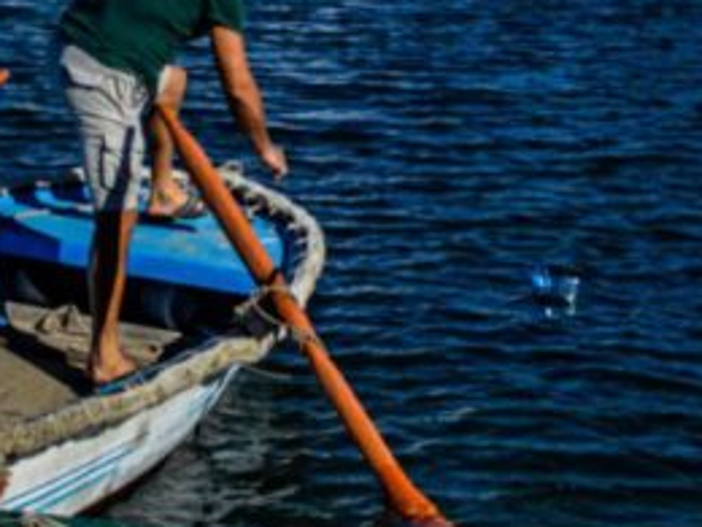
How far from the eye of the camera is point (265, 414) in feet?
46.2

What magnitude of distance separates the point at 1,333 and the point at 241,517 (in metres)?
2.24

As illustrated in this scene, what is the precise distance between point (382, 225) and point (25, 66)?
820 centimetres

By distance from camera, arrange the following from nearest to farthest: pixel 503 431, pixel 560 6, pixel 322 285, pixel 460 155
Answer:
1. pixel 503 431
2. pixel 322 285
3. pixel 460 155
4. pixel 560 6

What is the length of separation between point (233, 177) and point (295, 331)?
2.97 m

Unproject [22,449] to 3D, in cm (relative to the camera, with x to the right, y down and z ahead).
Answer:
(-155, 88, 1033)

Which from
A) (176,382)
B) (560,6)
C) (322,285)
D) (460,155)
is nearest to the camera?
(176,382)

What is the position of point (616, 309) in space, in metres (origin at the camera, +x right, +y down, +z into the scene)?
(1.97, 0.34, 16.29)

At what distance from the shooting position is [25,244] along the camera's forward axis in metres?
13.7

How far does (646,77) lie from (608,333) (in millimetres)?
9284

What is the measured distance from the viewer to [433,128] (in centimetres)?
2187

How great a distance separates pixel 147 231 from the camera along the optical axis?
45.3 feet

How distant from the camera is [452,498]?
12.9 metres

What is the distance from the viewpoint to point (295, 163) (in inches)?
810

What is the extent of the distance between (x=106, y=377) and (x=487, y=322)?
428 centimetres

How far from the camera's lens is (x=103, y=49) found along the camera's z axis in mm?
11706

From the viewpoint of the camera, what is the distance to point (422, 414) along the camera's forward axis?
46.6 ft

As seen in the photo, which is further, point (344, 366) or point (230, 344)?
point (344, 366)

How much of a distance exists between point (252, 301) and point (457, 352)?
3.44 meters

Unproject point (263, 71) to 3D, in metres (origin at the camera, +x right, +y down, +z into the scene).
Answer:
(-1.00, -2.19, 24.90)

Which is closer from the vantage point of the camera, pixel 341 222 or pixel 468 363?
pixel 468 363

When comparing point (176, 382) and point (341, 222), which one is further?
point (341, 222)

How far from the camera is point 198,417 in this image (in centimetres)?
1267
